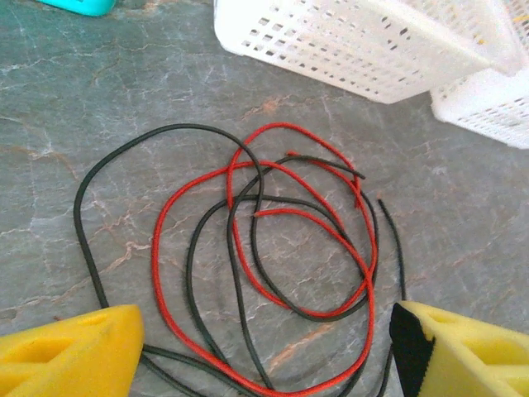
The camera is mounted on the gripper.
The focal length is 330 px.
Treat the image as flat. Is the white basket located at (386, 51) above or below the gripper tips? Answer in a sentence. The white basket located at (386, 51) appears above the gripper tips in the image.
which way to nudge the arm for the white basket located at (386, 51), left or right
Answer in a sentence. With the gripper as reference, the white basket located at (386, 51) sits to the right.
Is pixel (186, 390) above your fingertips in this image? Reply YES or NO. NO.
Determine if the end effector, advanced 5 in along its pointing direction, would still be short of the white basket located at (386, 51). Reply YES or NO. YES
